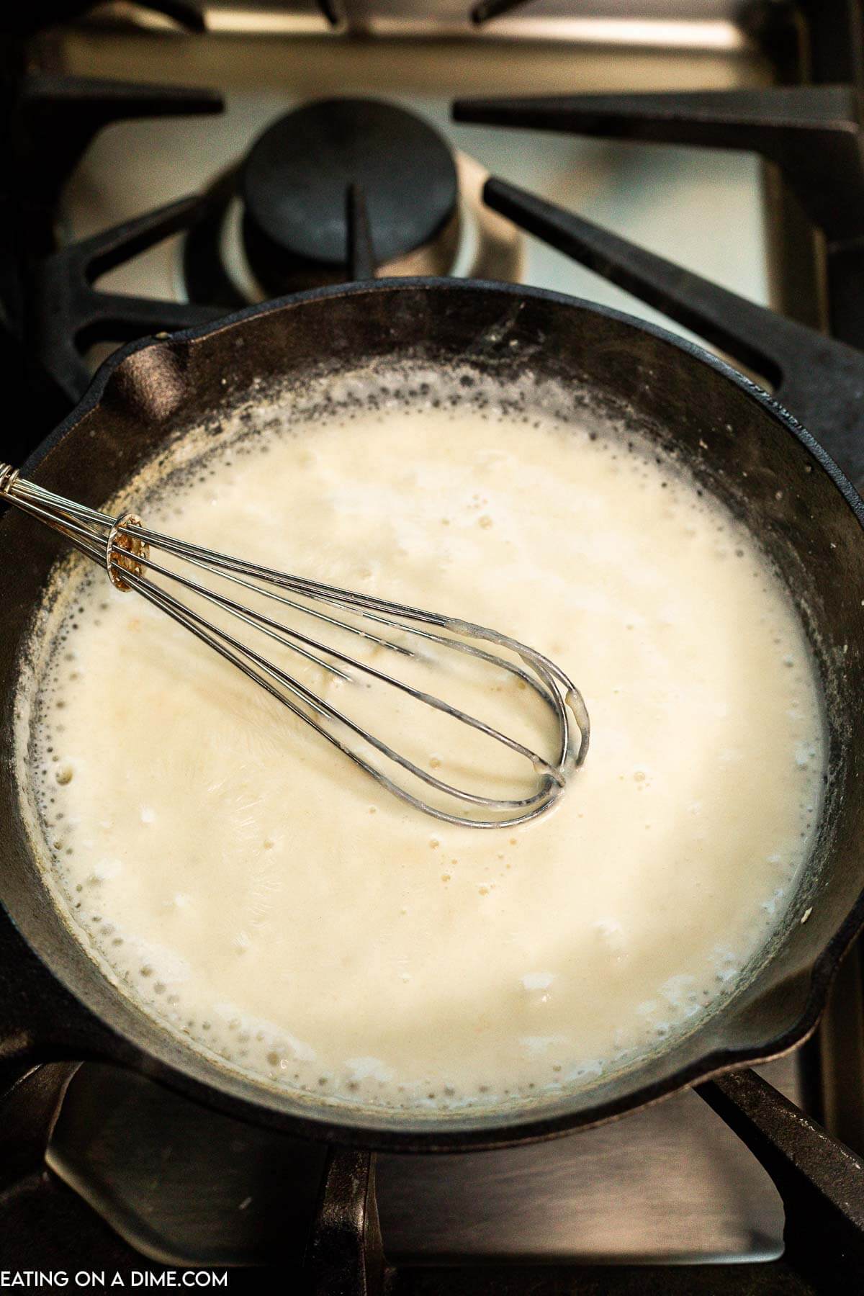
From the camera, how far is the round black burner cap at (322, 181) (cm)?

63.2

What is the direct line distance between the spot at (137, 840) and the round black burner cap at (322, 181) (cm)?

23.9

Depth estimate for the spot at (137, 840), please. Answer in cm.

55.1

what depth is the spot at (17, 767) at
Answer in cm.

55.6

Calculate the distance from the spot at (406, 514) to the spot at (17, 767). Answer in cm.

15.0

camera to the spot at (406, 514) distance pls
Answer in cm.

60.2

What distance separates the spot at (758, 409) from the camera (cm)?

55.8

